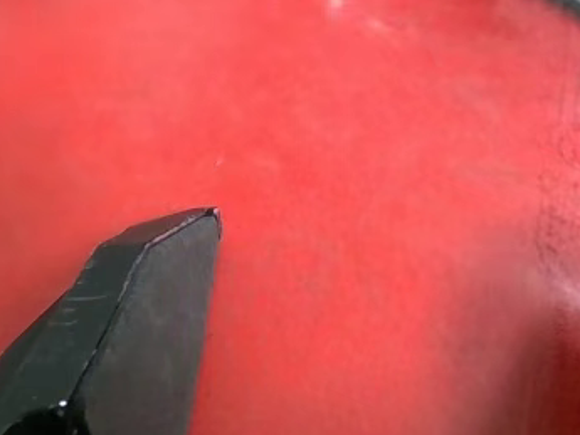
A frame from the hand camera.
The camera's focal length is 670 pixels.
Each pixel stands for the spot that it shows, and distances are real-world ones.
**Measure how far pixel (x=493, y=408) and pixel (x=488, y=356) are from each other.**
8 millimetres

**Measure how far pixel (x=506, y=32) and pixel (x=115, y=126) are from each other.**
92 millimetres

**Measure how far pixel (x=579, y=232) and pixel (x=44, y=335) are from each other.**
95 millimetres

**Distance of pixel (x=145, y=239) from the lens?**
86 millimetres

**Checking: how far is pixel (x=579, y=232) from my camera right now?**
122 millimetres

